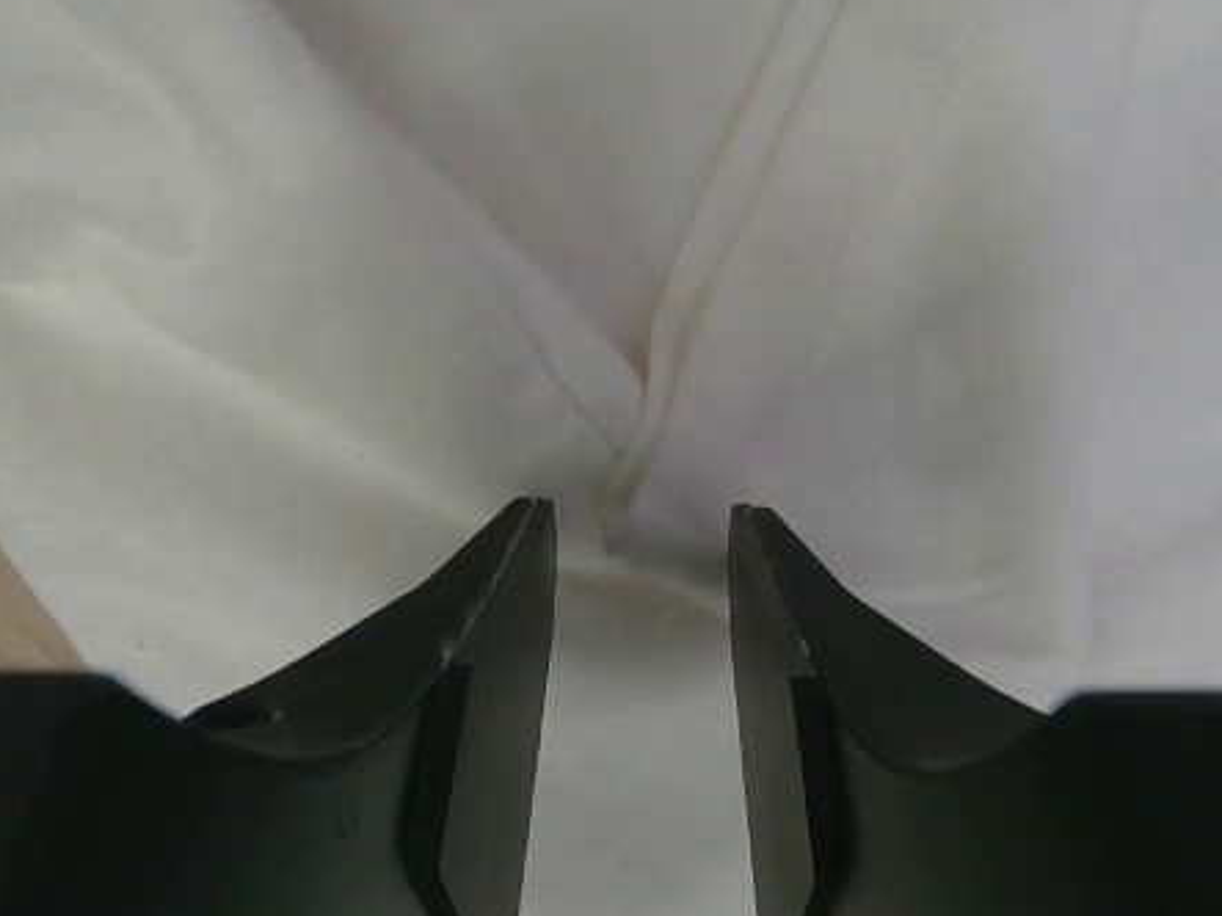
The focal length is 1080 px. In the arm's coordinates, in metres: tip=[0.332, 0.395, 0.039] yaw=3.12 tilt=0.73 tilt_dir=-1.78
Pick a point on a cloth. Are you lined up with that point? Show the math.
Cloth: pixel (961, 150)
Spot straight below the gripper: (628, 514)
Offset right in the image ~ 0.052 m
Offset up in the image ~ 0.052 m
Image right, in the arm's axes = (cos(yaw), sin(yaw)) = (cos(3.12), sin(3.12)) = (-1.000, 0.022)
Image up, in the arm's axes = (-sin(yaw), cos(yaw)) = (-0.022, -1.000)
Move = offset right * image right + offset up * image up = 0.052 * (-1.000, 0.022) + 0.052 * (-0.022, -1.000) = (-0.053, -0.051) m
Target = tip + move = (0.332, 0.395) + (-0.053, -0.051) = (0.279, 0.344) m
Length of the move = sqrt((-0.053)**2 + (-0.051)**2) = 0.074 m
Lined up (within 0.02 m)? 0.074 >= 0.02, so no
